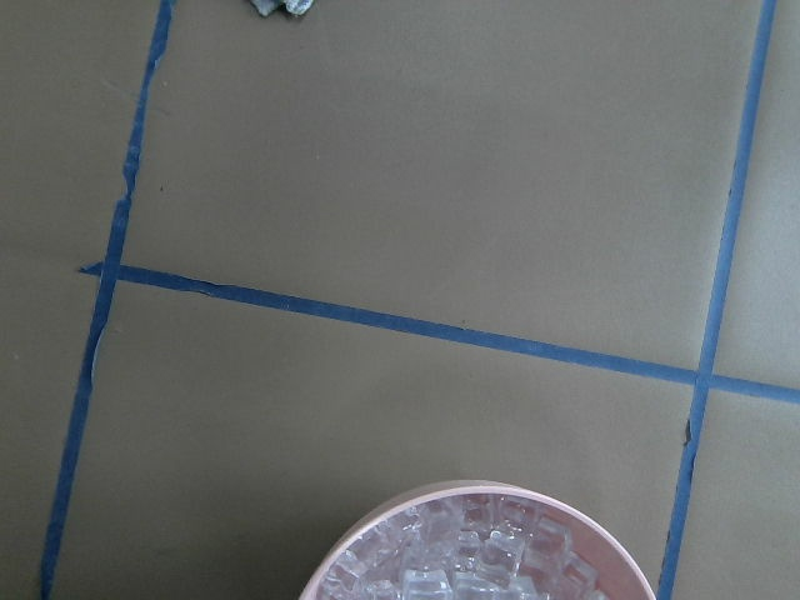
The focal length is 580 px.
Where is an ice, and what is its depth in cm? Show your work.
Location: (501, 553)
Edges: (480, 552), (519, 565)
Span in the image = √((519 − 480)² + (565 − 552)²) = 41 px
True span ≈ 2.5 cm
Depth = focal length × true span ÷ span in the image = 580 × 2.5 ÷ 41 = 35.4 cm
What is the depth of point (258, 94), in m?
0.38
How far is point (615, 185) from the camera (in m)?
0.40
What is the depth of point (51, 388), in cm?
36.9
